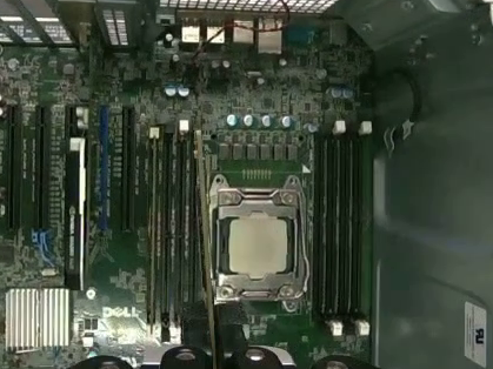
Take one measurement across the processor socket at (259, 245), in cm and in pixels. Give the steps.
Real span ≈ 8.2 cm
Edge pixels: (257, 190), (262, 300)
Apparent span = √((262 - 257)² + (300 - 190)²) = 110 px
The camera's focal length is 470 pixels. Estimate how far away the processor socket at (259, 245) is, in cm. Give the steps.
Depth = focal length × real span / apparent span = 470 × 8.2 / 110 = 35.0 cm
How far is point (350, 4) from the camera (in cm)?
29.1
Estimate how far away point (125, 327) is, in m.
0.340
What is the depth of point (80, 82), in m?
0.339
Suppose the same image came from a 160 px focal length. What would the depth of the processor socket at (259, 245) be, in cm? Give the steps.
Depth = focal length × real span / apparent span = 160 × 8.2 / 110 = 11.9 cm
